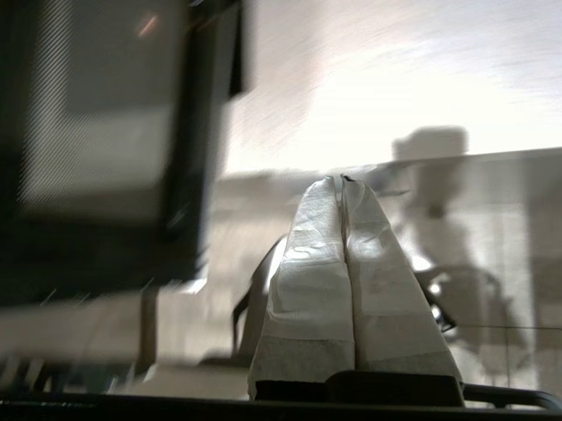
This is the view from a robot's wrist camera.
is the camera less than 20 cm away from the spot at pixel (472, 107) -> no
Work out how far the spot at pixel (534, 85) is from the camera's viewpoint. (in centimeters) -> Depth: 35 cm.
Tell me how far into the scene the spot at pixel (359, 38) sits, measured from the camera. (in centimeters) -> Its depth is about 42 cm.
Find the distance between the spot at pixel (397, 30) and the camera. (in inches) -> The spot at pixel (397, 30) sits about 16 in away.
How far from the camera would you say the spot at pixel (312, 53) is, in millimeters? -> That's 434 mm.
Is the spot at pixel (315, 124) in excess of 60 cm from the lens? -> no
